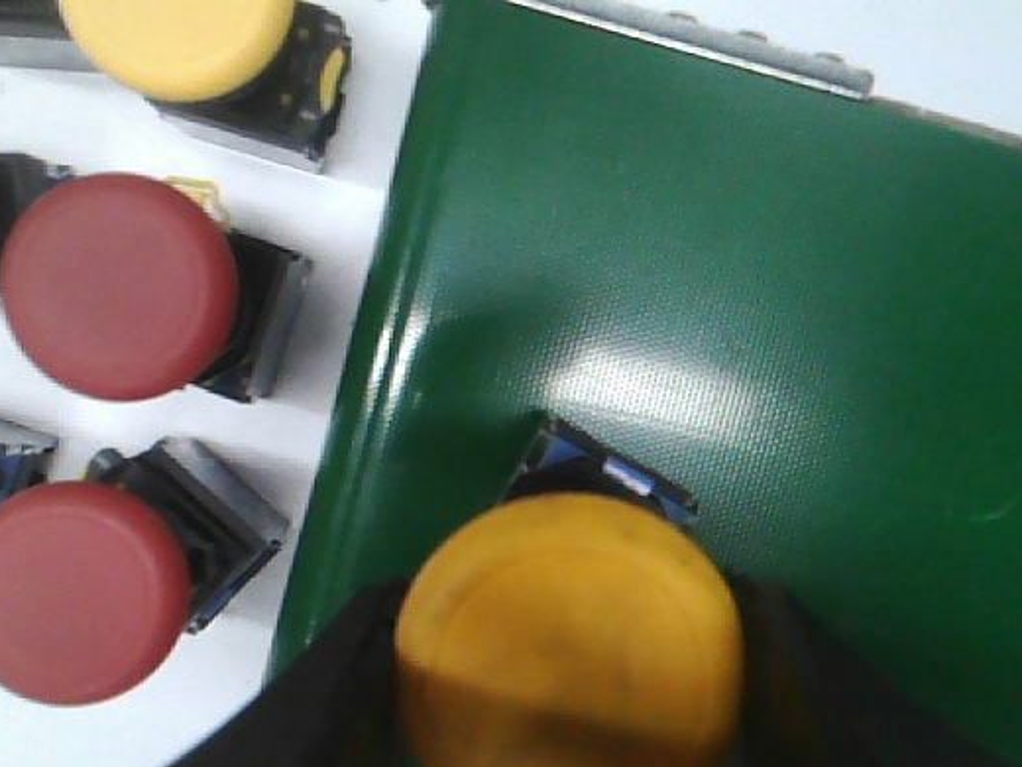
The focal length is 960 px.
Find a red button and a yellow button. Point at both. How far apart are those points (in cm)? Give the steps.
Red button: at (73, 575), depth ≈ 16.5 cm
Yellow button: at (181, 50), depth ≈ 16.3 cm
Difference across the image ≈ 9.0 cm
Depth difference = 16.5 − 16.3 = 0.2 cm
Distance = √(difference across the image² + depth difference²) = √(9.0² + 0.2²) = 9.0 cm
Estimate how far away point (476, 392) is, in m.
0.179
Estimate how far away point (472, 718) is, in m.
0.106
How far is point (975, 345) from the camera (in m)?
0.188
